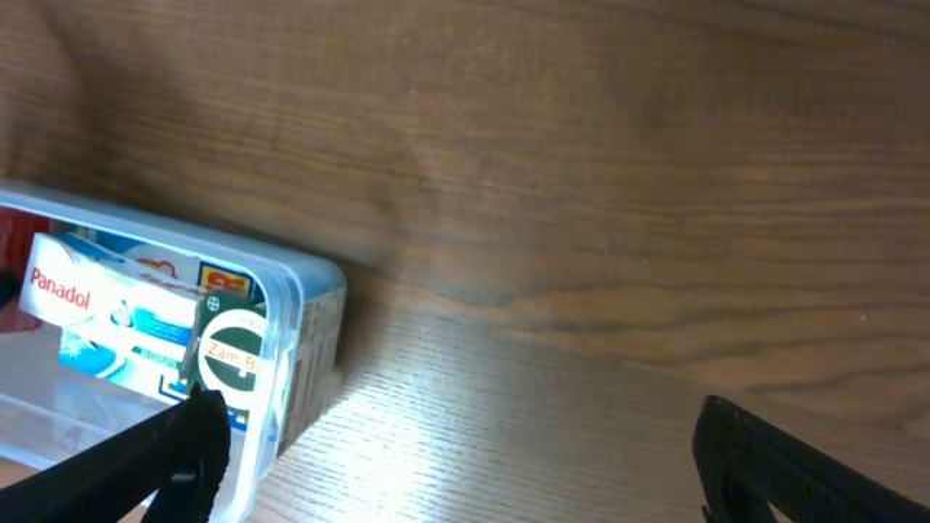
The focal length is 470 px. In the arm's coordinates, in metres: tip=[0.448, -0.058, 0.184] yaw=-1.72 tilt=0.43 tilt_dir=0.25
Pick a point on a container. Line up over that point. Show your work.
Container: at (66, 408)
Where the gripper would land: (517, 305)
Gap right in the image ≈ -0.311 m
Gap up in the image ≈ -0.080 m
Image right, in the arm's axes = (cos(yaw), sin(yaw)) = (cos(-1.72), sin(-1.72)) = (-0.149, -0.989)
Image up, in the arm's axes = (-sin(yaw), cos(yaw)) = (0.989, -0.149)
Move = gap right · image right + gap up · image up = -0.311 · (-0.149, -0.989) + (-0.080) · (0.989, -0.149) = (-0.033, 0.319) m
Target = tip + move = (0.448, -0.058) + (-0.033, 0.319) = (0.415, 0.261) m
Length of the move = √((-0.033)² + 0.319²) = 0.321 m
Lined up already (within 0.02 m)? 0.321 ≥ 0.02, so no
